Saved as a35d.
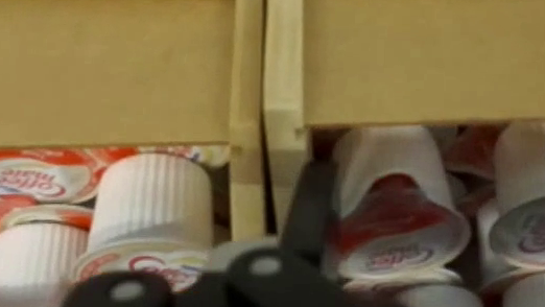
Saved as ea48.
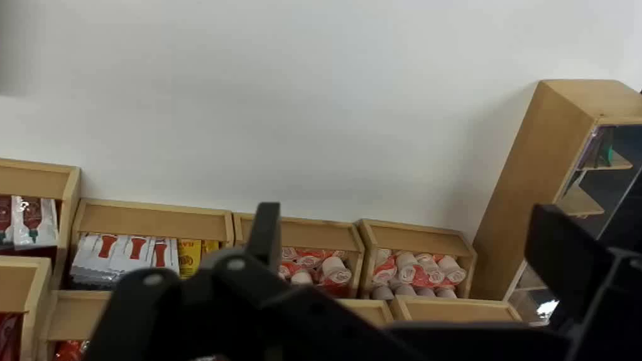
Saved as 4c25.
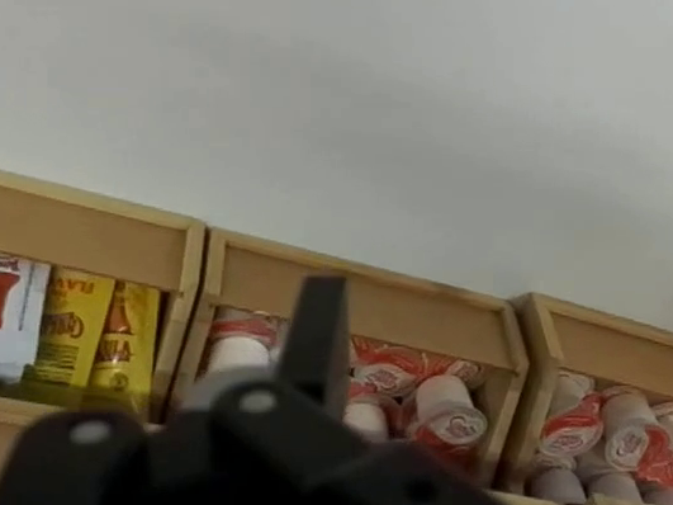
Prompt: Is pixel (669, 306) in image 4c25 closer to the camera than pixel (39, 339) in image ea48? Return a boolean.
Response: False

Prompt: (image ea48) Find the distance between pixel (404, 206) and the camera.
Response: Around 62.1cm

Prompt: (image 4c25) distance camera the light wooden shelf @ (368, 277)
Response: Around 46.9cm

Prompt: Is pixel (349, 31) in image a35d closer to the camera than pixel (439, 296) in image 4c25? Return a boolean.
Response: True

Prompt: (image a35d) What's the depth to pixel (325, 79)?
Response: Around 15.7cm

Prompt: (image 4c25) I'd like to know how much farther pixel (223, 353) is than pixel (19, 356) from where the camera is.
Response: Around 6.0cm

